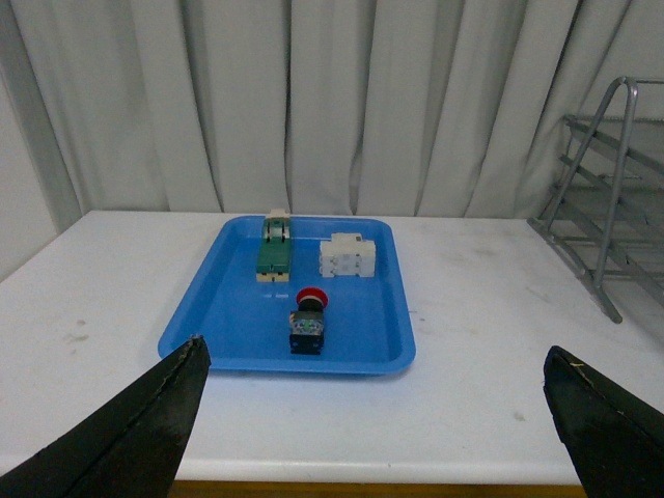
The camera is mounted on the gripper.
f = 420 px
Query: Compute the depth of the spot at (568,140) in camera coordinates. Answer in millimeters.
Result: 641
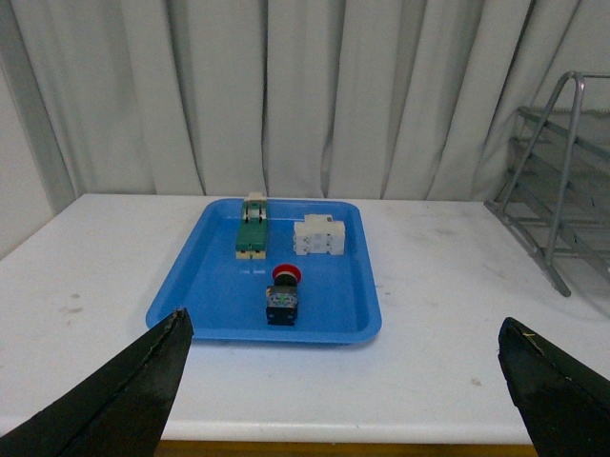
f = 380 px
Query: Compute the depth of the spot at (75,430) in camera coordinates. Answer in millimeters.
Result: 61
